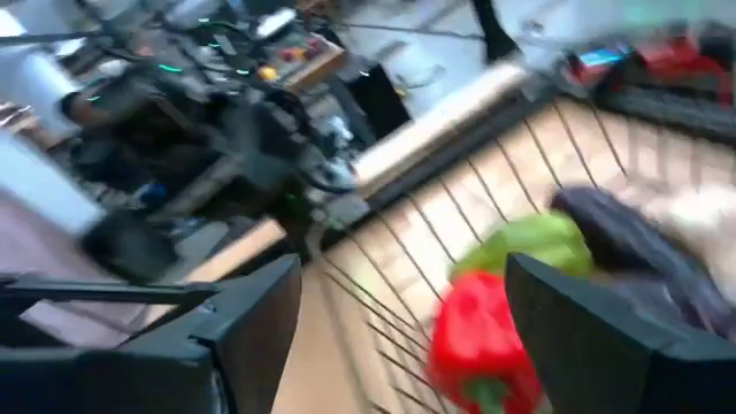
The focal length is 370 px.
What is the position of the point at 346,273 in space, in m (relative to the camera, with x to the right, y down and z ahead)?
(-0.025, 0.079, 0.454)

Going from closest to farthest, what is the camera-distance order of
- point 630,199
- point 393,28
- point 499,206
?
1. point 630,199
2. point 499,206
3. point 393,28

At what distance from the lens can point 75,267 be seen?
8.140ft

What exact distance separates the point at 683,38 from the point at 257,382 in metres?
1.66

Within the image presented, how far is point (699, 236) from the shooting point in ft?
0.77

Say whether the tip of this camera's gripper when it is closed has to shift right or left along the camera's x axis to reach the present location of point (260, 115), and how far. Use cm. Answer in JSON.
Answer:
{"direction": "left", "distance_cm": 8.6}

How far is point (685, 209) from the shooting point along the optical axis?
241 millimetres

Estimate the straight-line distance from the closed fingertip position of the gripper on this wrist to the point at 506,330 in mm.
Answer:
139

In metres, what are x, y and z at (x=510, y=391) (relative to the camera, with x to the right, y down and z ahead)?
(0.082, 0.106, 0.213)

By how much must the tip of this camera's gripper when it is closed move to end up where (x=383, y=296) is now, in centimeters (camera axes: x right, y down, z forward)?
(0.6, 7.4, 28.3)

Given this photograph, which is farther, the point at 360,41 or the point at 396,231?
the point at 360,41

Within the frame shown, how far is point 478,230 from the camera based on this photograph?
38.5 cm

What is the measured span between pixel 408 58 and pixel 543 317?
414.0 cm

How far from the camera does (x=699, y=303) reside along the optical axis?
205 mm

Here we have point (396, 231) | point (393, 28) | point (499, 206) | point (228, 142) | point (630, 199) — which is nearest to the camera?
point (228, 142)

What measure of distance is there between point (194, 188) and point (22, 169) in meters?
3.40

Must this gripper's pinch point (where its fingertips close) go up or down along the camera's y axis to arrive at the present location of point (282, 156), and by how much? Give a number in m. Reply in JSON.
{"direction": "up", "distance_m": 0.055}

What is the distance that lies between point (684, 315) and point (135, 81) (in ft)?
1.24

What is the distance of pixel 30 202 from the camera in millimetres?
2541

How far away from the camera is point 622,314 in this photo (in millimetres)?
68

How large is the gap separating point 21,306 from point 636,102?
29.85 inches

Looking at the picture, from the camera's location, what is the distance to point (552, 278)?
0.282 feet

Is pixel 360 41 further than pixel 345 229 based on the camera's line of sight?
Yes

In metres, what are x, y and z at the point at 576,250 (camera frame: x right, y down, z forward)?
(0.145, 0.030, 0.258)

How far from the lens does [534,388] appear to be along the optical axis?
8.17 inches

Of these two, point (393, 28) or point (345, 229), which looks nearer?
point (345, 229)

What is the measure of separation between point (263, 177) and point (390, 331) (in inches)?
7.80
